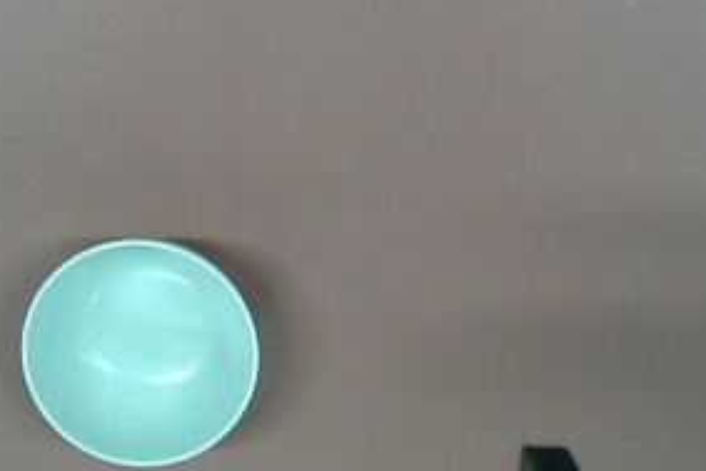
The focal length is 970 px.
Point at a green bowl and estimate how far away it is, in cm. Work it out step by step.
Position in the image: (138, 325)
Opposite edges: (23, 352), (258, 352)
Size in the image = 258 - 23 = 235 px
True size ≈ 13.5 cm
Depth = focal length * true size / size in the image = 970 * 13.5 / 235 = 55.7 cm
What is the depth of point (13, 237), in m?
0.595
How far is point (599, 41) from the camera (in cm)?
57.4
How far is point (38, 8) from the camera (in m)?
0.576
